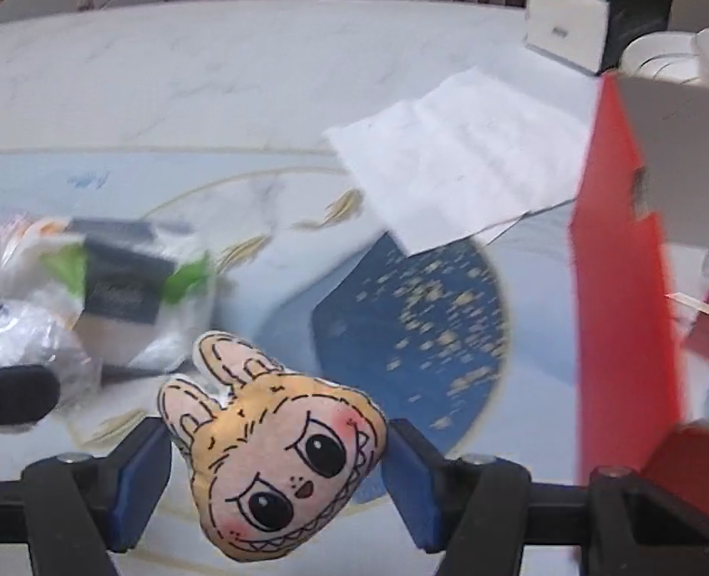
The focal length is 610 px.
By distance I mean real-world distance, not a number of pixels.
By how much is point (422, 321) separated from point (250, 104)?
259mm

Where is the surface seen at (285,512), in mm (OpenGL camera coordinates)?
(-14, -47, -124)

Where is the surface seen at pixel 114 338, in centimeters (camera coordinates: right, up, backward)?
(-11.6, -2.5, -28.6)

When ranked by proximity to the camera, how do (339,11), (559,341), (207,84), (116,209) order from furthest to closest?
(339,11)
(207,84)
(116,209)
(559,341)

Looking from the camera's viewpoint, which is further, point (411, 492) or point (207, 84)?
point (207, 84)

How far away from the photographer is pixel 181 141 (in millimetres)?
453

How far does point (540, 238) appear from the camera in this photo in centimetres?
36.4

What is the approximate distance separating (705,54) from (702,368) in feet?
0.69

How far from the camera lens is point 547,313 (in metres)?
0.32

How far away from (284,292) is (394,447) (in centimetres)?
22.3

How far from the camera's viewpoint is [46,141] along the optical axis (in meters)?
0.47

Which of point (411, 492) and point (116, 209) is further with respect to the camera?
point (116, 209)

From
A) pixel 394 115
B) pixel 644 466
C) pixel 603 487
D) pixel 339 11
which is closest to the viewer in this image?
pixel 603 487

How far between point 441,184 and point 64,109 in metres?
0.35

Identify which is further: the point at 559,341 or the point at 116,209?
the point at 116,209

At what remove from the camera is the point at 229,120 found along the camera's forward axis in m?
0.47

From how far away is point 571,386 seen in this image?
29.1 cm

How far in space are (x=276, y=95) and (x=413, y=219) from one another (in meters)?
0.19

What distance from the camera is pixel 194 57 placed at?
557mm

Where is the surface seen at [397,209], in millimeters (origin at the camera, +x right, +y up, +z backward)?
(27, 49, -384)

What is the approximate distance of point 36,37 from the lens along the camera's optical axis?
65.0 cm

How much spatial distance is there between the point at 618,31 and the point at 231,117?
0.34m

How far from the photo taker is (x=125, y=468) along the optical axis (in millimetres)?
98
